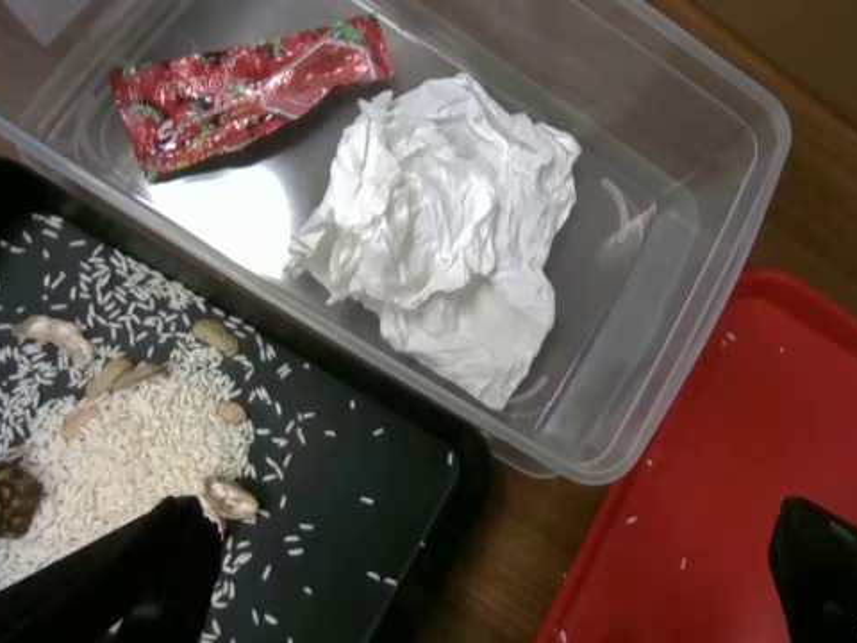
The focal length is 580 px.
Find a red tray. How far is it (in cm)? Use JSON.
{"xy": [813, 417], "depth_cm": 34.2}
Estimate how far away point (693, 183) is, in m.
0.317
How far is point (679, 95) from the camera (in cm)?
27.0
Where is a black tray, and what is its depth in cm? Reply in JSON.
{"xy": [416, 467], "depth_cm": 29.2}
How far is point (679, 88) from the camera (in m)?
0.266
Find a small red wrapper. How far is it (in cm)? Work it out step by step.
Location: (206, 100)
Endpoints: (127, 127), (384, 41)
Apparent size = sqrt((384 - 127)**2 + (127 - 41)**2) = 271 px
Actual size ~ 13.4 cm
Depth = focal length * actual size / apparent size = 580 * 13.4 / 271 = 28.7 cm
